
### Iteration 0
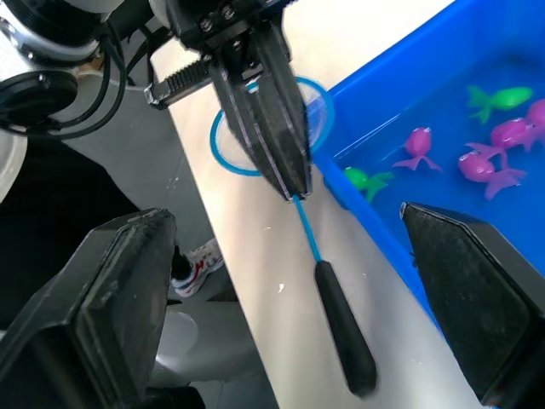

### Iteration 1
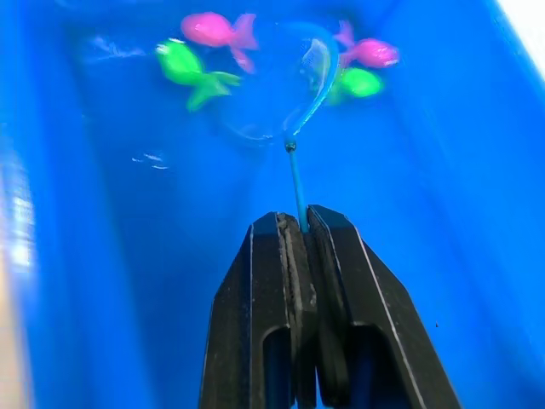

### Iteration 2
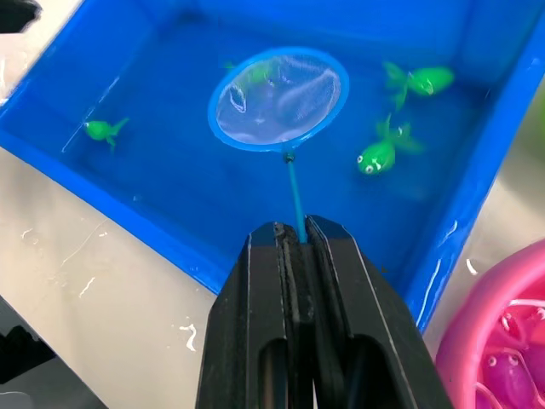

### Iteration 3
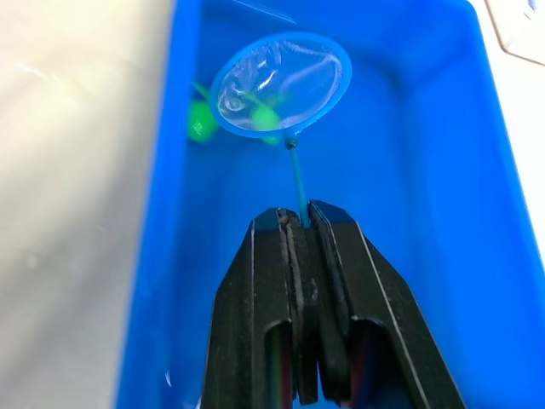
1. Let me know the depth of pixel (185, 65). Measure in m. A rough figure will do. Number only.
0.18
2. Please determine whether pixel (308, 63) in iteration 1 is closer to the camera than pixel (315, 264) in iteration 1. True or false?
False.
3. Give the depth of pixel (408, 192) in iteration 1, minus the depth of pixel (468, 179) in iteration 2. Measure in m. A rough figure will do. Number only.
0.05
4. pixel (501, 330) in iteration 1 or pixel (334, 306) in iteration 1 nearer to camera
pixel (334, 306) in iteration 1
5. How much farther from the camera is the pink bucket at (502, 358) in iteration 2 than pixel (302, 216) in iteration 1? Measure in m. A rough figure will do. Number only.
0.05
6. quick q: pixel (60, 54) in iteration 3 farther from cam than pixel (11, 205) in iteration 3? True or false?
True.
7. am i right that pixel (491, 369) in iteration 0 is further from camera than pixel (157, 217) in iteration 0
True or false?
False.
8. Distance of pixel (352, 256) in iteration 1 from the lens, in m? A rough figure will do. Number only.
0.07
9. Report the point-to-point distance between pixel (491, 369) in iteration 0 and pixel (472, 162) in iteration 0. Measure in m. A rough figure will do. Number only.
0.20
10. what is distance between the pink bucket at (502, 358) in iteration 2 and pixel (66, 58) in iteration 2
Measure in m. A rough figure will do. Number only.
0.34
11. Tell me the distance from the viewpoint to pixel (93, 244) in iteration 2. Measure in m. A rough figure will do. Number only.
0.28
